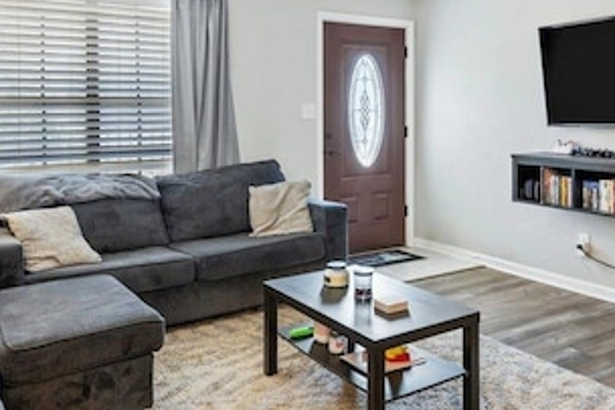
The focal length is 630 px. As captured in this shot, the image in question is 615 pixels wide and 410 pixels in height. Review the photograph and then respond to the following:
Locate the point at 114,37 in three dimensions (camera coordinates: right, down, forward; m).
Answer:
(-1.35, -1.19, 4.43)

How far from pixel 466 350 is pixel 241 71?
2974mm

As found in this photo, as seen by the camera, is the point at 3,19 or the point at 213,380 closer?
the point at 213,380

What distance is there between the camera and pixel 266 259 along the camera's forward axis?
159 inches

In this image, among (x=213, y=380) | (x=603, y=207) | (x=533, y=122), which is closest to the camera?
(x=213, y=380)

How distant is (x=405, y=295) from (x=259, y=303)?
1.47 m

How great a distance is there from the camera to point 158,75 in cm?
461

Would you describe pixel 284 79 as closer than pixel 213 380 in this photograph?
No

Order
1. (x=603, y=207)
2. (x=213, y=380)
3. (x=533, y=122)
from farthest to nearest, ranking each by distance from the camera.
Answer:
(x=533, y=122) → (x=603, y=207) → (x=213, y=380)

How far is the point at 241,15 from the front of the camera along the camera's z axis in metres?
4.81

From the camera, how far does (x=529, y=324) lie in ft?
12.6

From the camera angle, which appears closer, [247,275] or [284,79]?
[247,275]

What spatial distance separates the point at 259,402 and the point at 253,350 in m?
0.59

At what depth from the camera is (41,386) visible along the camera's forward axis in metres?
2.58

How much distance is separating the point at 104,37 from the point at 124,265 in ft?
5.72

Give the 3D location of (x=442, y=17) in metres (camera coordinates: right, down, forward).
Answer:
(1.19, -1.67, 5.35)

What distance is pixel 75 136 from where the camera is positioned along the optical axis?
4.40 meters

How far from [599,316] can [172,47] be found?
340 cm

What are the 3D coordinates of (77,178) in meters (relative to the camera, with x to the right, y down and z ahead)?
(-1.43, -0.19, 4.11)

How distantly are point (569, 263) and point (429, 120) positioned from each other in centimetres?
182

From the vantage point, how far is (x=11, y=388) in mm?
2537

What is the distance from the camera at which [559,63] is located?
4.19 meters

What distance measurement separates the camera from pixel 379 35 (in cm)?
552
